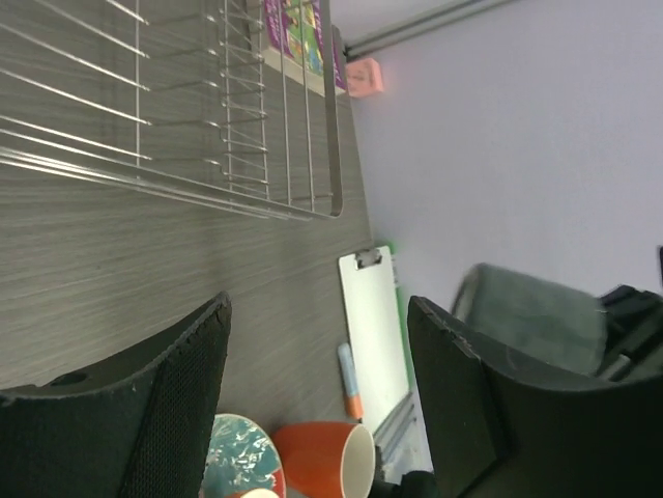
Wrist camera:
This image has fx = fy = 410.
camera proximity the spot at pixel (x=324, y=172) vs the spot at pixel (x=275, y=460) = the spot at pixel (x=275, y=460)
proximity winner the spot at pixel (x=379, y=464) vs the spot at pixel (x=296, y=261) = the spot at pixel (x=296, y=261)
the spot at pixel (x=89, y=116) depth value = 12.6 inches
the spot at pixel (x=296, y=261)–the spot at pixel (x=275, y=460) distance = 9.6 inches
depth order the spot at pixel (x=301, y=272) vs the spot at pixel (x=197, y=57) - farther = the spot at pixel (x=301, y=272)
